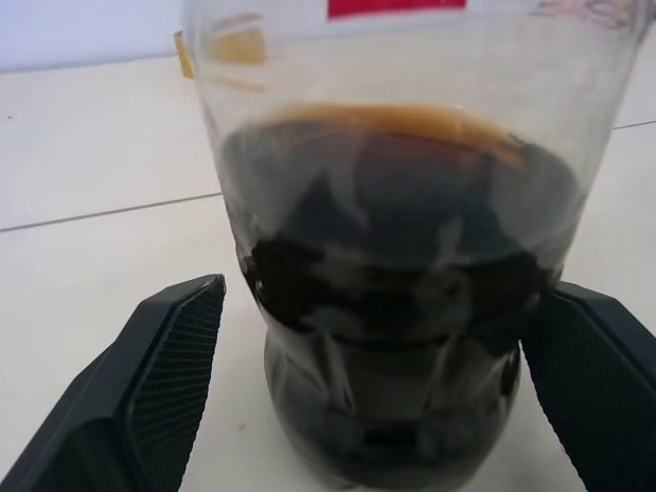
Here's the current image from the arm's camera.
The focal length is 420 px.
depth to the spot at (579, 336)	7.3 cm.
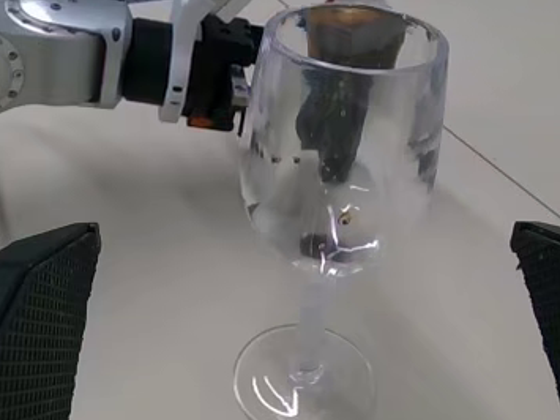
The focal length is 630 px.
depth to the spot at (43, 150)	44.4 cm.
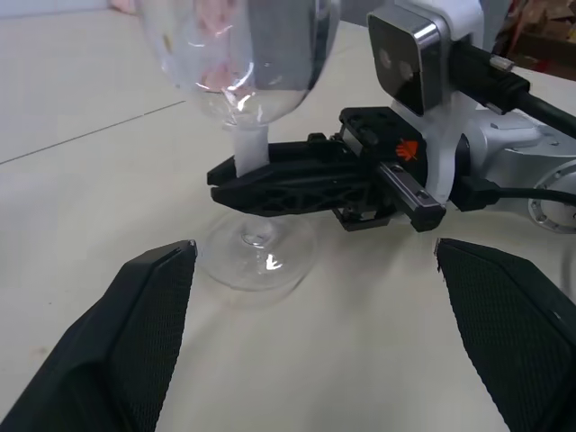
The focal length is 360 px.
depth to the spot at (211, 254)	22.5 cm.
